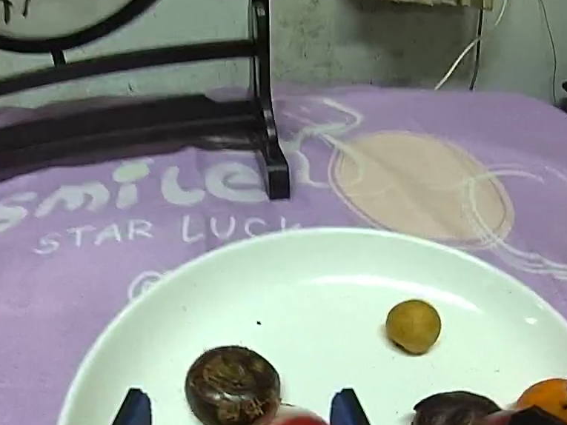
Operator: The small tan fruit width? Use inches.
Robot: I'd put it at 1.1 inches.
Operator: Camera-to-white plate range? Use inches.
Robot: The white plate sits about 10.1 inches away.
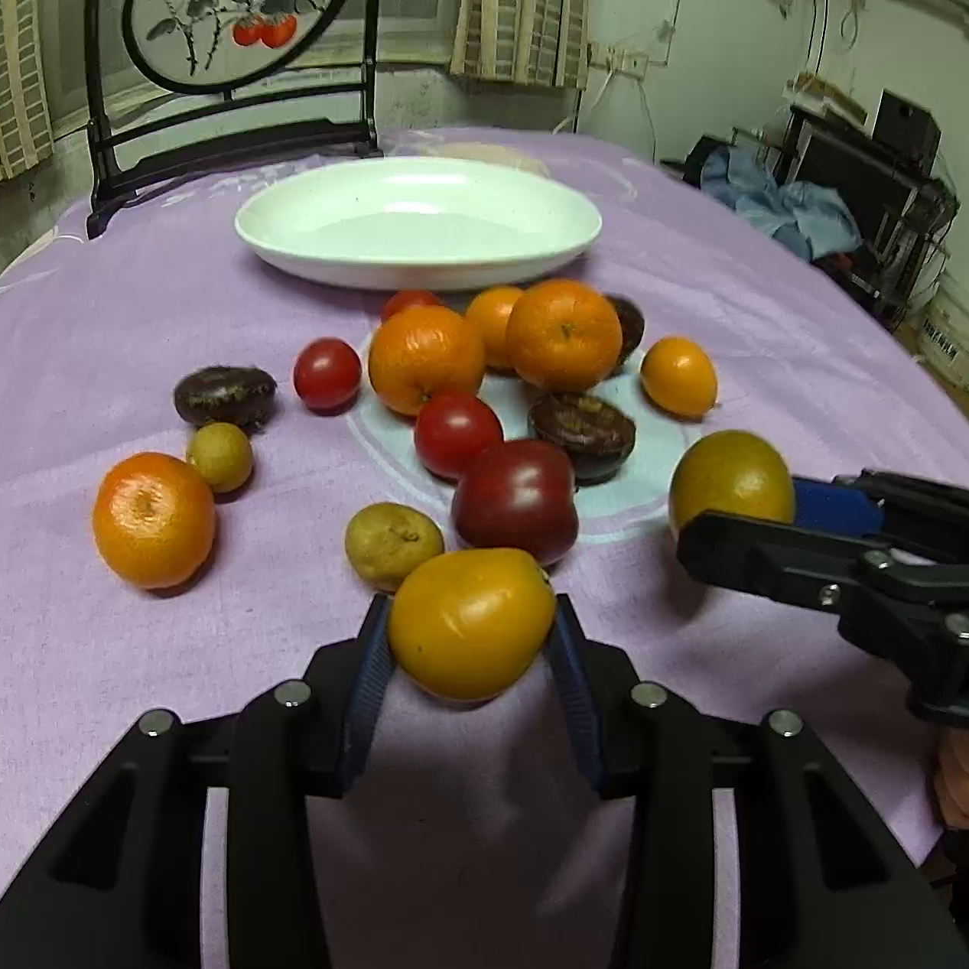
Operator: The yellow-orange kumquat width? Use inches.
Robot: I'd put it at 1.5 inches.
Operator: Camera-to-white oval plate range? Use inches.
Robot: The white oval plate sits about 12.4 inches away.
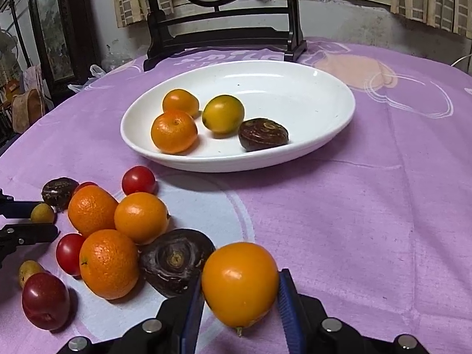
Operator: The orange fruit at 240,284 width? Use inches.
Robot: I'd put it at 1.4 inches.
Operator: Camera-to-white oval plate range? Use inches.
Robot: The white oval plate sits about 11.9 inches away.
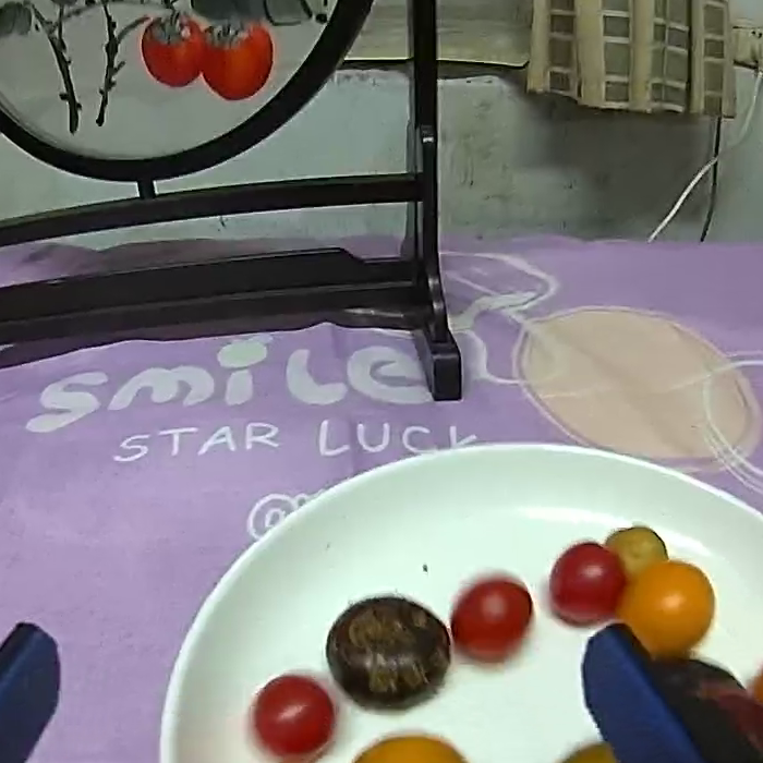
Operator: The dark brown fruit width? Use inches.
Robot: I'd put it at 1.7 inches.
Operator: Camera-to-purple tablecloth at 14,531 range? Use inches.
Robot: The purple tablecloth sits about 11.7 inches away.
